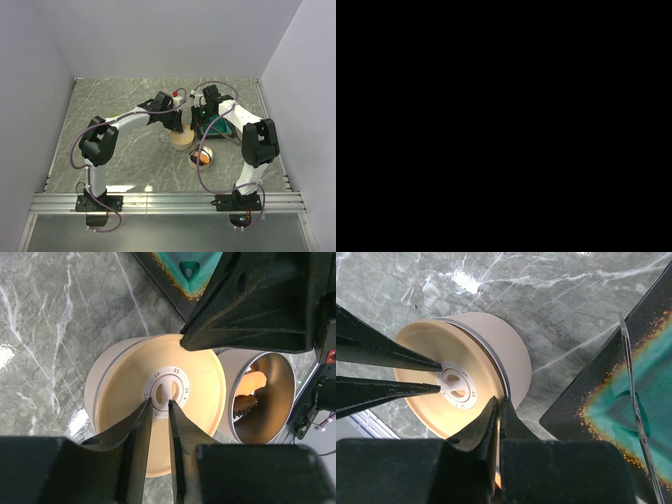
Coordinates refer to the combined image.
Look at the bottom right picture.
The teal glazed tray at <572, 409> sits 0.071 m from the gripper's fingertips.
